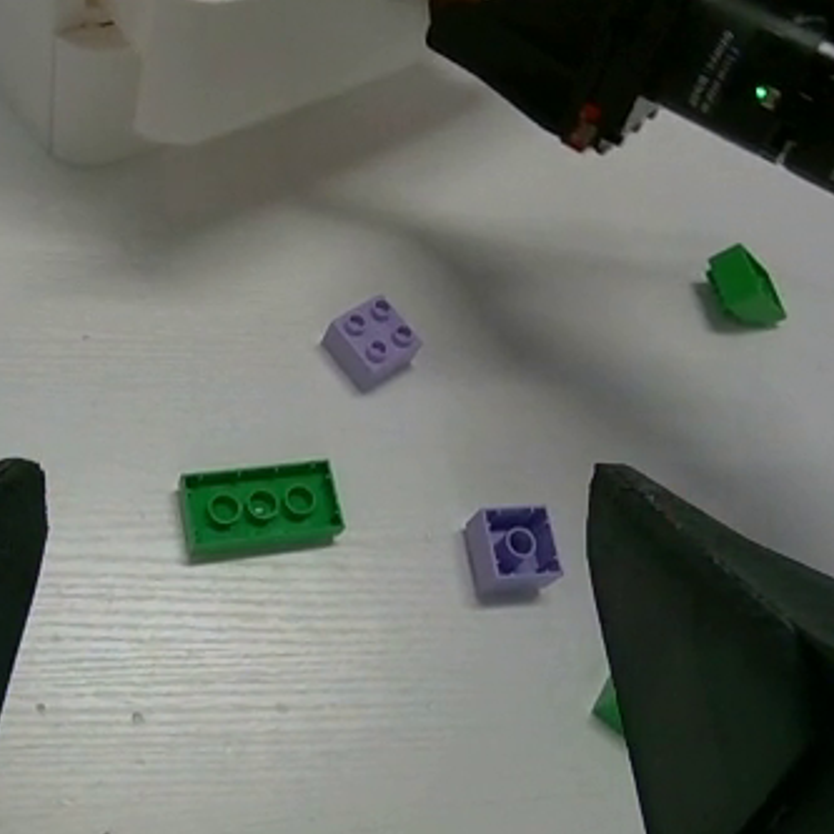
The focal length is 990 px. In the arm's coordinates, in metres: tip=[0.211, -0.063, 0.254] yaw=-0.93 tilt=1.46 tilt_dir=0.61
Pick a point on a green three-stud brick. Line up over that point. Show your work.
Green three-stud brick: pixel (261, 509)
Spot straight below the gripper: (124, 776)
Offset right in the image ≈ 0.042 m
Offset up in the image ≈ 0.105 m
Image right, in the arm's axes = (cos(yaw), sin(yaw)) = (cos(-0.93), sin(-0.93)) = (0.598, -0.802)
Image up, in the arm's axes = (-sin(yaw), cos(yaw)) = (0.802, 0.598)
Move = offset right × image right + offset up × image up = 0.042 × (0.598, -0.802) + 0.105 × (0.802, 0.598) = (0.109, 0.029) m
Goal = tip + move = (0.211, -0.063) + (0.109, 0.029) = (0.320, -0.034) m
Distance to move = √(0.109² + 0.029²) = 0.113 m
Lined up to begin with (within 0.02 m)? 0.113 ≥ 0.02, so no
